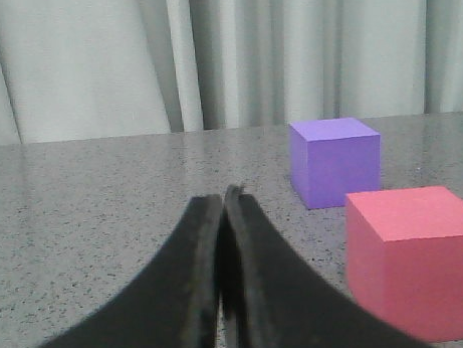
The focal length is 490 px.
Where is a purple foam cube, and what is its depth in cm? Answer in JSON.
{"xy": [335, 160], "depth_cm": 39.9}
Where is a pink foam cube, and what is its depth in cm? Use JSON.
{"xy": [423, 262], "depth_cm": 23.9}
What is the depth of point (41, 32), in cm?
63.1
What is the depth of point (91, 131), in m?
0.66
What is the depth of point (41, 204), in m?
0.45
